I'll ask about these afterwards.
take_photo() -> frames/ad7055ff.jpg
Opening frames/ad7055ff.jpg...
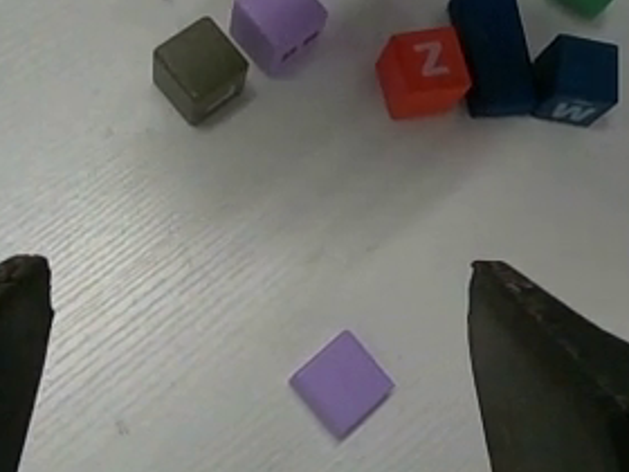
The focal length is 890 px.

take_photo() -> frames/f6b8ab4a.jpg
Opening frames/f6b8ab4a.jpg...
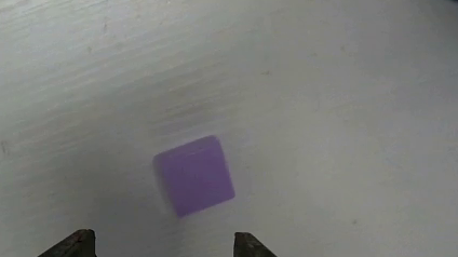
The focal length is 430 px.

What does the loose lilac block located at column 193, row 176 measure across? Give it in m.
0.03 metres

